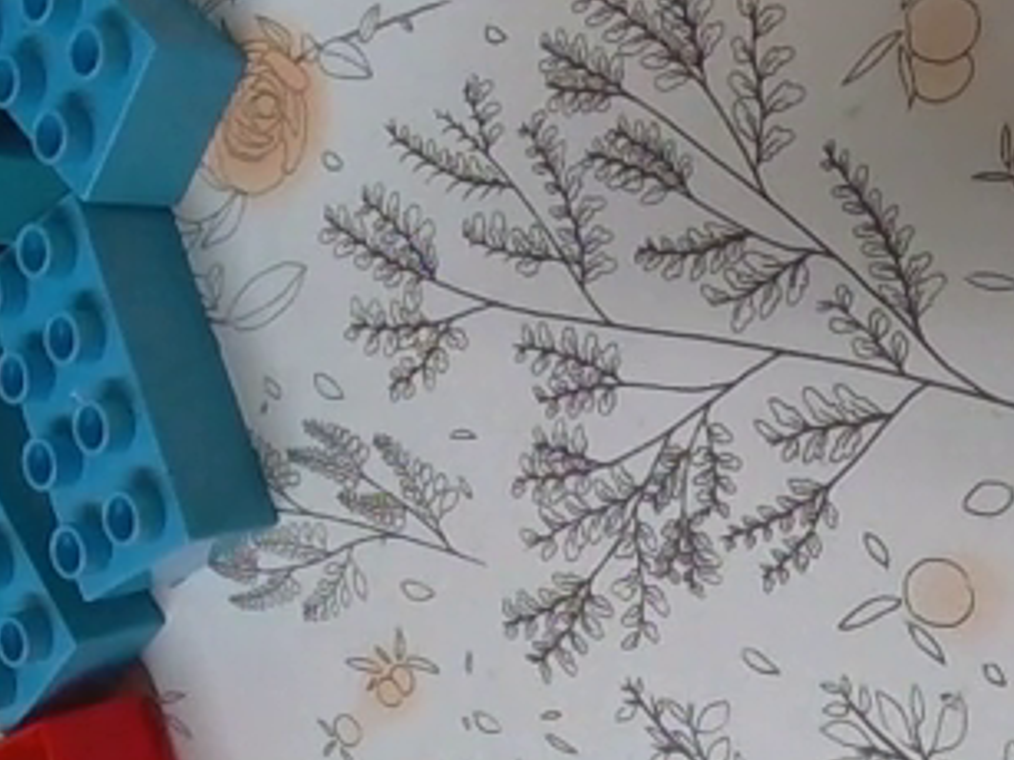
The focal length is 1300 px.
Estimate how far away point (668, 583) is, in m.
0.182
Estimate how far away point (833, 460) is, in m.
0.168
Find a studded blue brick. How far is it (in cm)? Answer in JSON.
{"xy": [104, 57], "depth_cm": 20.1}
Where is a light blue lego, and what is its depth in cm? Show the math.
Location: (140, 454)
Edges: (48, 212), (174, 563)
Size in pixels = sqrt((174 - 48)^2 + (563 - 212)^2) = 373 px
True size: about 6.4 cm
Depth = focal length * true size / size in pixels = 1300 * 6.4 / 373 = 22.3 cm
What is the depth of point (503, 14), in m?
0.190
